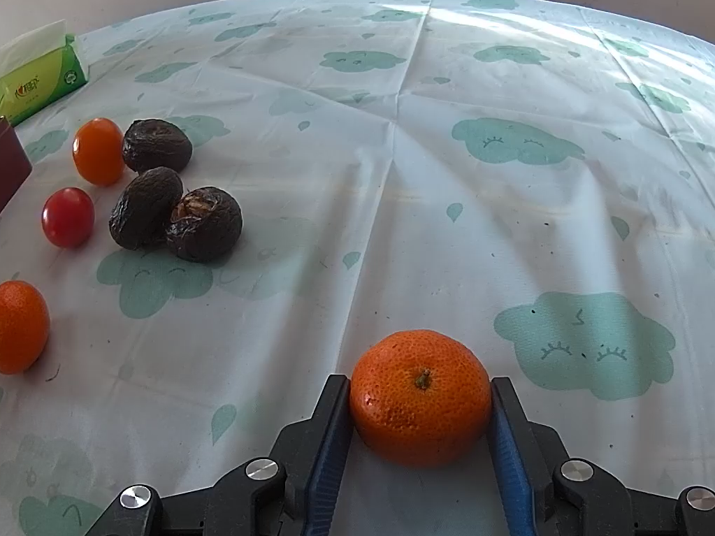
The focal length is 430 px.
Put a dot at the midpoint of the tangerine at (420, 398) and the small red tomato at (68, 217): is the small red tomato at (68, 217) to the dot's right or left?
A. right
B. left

B. left

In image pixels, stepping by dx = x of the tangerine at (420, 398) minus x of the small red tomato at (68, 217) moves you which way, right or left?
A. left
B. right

B. right

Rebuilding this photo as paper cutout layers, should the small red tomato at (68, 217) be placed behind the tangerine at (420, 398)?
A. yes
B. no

A. yes

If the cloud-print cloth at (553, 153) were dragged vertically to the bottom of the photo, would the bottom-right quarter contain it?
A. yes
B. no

A. yes

